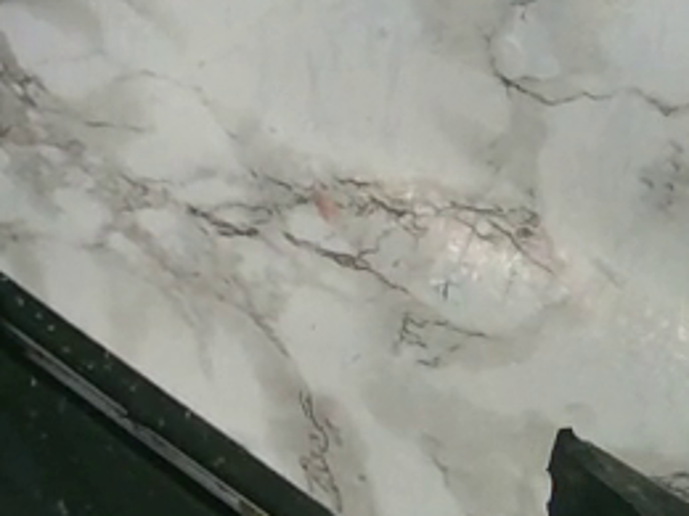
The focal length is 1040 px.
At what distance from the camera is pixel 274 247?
1.104ft

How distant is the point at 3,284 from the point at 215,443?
0.397ft

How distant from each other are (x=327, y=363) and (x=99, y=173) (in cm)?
11.5

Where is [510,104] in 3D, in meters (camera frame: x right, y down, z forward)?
(0.045, -0.041, 0.288)

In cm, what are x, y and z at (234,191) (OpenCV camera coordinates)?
(-3.6, -2.1, 34.3)

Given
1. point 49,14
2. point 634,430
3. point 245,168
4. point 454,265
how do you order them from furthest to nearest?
point 49,14
point 245,168
point 454,265
point 634,430

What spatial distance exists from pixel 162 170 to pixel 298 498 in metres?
0.121

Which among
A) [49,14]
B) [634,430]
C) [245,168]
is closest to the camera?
[634,430]

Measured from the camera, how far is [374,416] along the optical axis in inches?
12.70

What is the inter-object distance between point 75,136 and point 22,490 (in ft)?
0.495

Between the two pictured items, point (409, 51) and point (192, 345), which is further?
point (192, 345)

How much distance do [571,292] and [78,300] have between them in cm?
19.3

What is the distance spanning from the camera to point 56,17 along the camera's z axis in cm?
38.0

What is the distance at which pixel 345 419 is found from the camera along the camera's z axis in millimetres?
328

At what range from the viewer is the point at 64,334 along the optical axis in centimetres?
40.4

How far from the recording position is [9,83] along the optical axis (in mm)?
398

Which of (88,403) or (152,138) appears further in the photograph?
(88,403)

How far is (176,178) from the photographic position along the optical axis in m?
0.357

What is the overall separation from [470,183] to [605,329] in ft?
0.181

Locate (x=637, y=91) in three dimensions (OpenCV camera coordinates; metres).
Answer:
(0.074, -0.042, 0.269)

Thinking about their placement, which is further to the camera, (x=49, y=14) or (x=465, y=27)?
(x=49, y=14)

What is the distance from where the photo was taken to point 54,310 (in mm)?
406

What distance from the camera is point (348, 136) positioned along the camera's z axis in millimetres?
317
